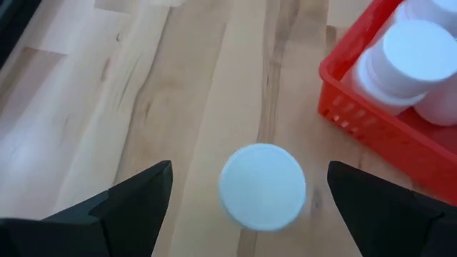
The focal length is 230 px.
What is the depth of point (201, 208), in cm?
15.9
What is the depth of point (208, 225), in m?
0.155
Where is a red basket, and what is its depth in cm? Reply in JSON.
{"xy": [415, 143], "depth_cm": 11.8}
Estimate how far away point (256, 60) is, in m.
0.195
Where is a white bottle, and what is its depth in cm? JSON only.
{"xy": [407, 65], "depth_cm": 10.7}
